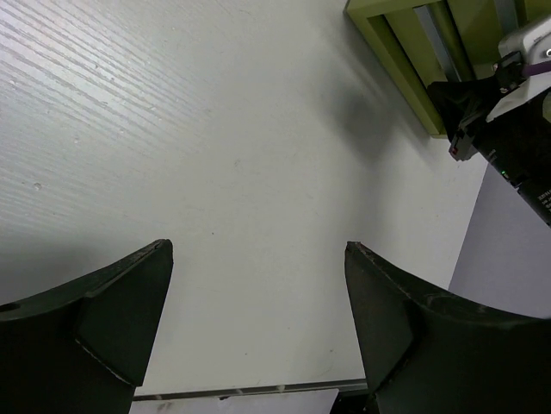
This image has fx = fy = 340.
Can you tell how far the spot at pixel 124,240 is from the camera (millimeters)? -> Roughly 232 mm
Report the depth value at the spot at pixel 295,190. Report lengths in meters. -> Roughly 0.338 m
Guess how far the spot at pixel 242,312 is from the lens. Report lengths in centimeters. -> Roughly 32.1 cm
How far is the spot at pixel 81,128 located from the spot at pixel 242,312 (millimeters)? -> Roughly 208 mm
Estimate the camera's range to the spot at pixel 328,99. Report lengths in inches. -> Roughly 13.6 in
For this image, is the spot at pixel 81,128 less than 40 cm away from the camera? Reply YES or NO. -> YES
